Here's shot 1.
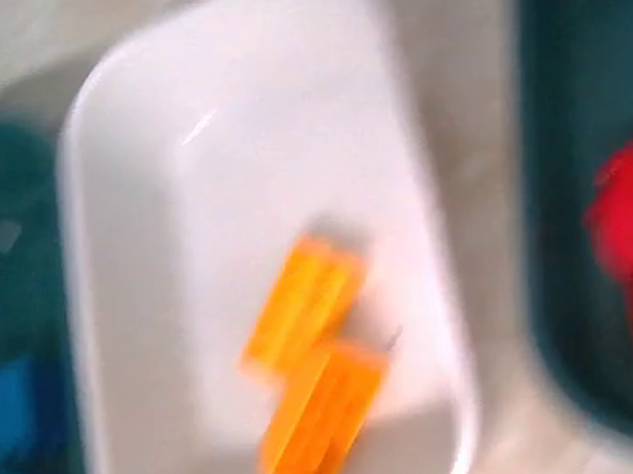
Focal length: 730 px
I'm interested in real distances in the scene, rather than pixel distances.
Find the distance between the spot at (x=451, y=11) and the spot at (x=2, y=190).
Approximately 0.264 m
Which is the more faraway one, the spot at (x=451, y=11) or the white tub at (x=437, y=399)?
The spot at (x=451, y=11)
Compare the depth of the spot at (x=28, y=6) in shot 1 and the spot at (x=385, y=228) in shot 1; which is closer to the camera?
The spot at (x=385, y=228) in shot 1
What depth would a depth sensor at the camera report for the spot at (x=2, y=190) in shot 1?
Approximately 0.434 m
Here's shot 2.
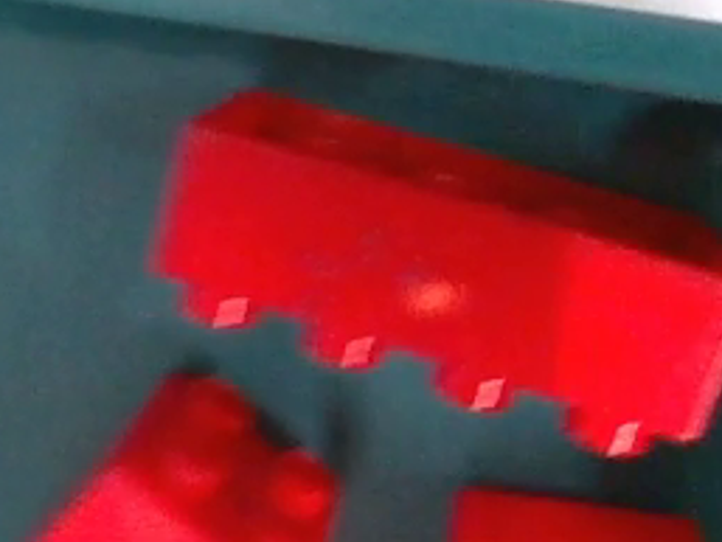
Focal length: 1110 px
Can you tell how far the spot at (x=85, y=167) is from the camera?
Approximately 0.158 m
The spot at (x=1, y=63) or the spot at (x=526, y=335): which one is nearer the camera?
The spot at (x=526, y=335)
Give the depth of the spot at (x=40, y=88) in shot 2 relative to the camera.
Approximately 0.156 m
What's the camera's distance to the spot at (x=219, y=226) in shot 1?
Approximately 0.381 m
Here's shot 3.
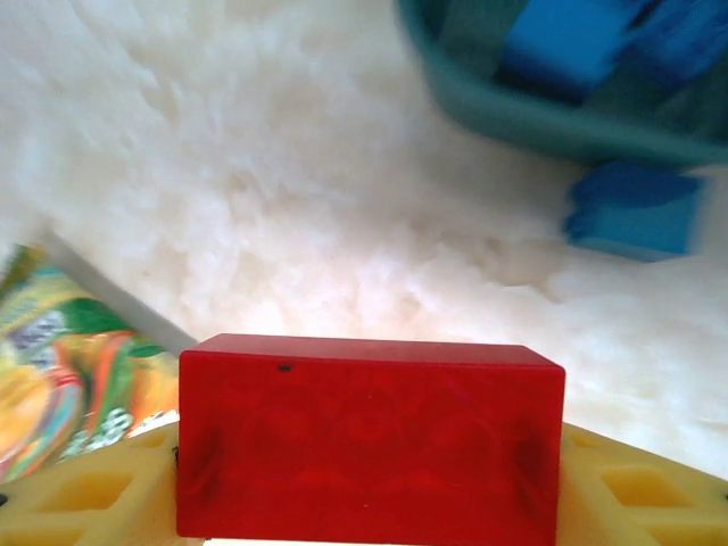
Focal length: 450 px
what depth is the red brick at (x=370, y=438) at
Approximately 0.071 m
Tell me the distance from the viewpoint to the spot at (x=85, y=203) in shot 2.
Approximately 0.160 m
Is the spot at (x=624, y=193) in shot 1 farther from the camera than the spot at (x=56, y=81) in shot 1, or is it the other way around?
The spot at (x=56, y=81) in shot 1
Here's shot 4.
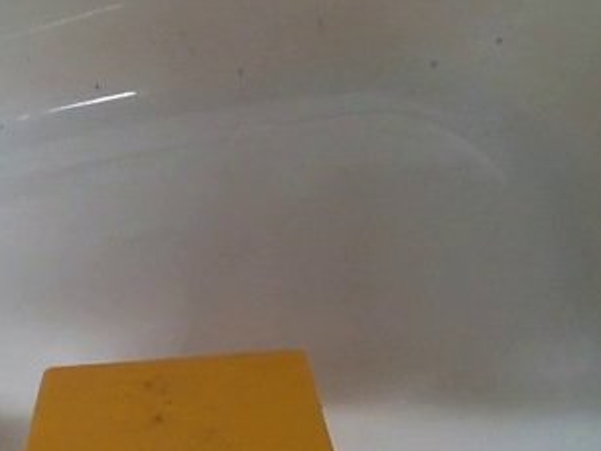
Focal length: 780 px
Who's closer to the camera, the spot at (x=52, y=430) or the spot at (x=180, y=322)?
The spot at (x=52, y=430)
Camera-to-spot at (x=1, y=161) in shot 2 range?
Approximately 0.160 m
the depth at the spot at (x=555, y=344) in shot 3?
Approximately 0.204 m
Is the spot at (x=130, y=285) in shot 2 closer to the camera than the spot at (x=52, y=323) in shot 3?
Yep
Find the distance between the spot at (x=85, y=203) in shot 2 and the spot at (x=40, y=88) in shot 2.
Approximately 0.018 m
